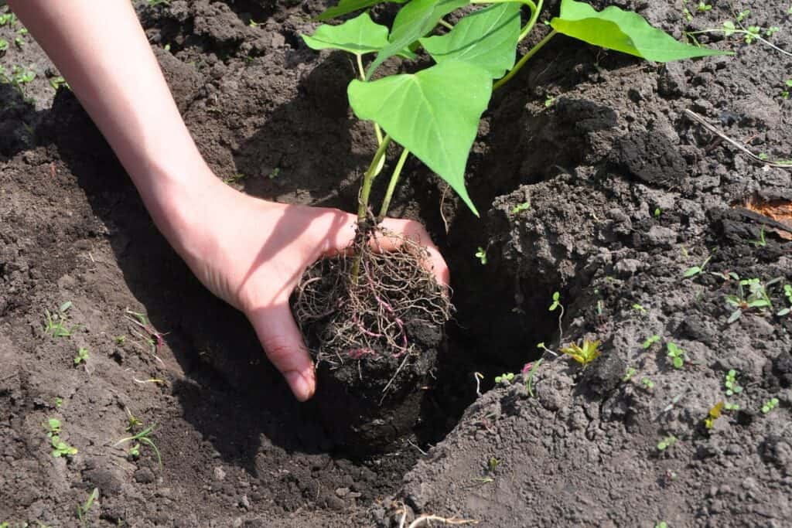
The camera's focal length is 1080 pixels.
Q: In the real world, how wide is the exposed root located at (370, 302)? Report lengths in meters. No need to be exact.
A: About 0.08 meters
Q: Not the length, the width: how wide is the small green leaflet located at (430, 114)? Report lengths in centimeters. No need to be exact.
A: About 6 centimeters
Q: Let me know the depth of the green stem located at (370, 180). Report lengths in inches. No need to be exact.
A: About 22 inches
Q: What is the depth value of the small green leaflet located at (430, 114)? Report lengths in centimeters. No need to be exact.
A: About 50 centimeters
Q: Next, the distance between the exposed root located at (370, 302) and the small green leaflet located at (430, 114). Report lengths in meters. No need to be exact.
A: About 0.15 meters
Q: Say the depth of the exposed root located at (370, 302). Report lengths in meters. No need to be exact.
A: About 0.61 meters
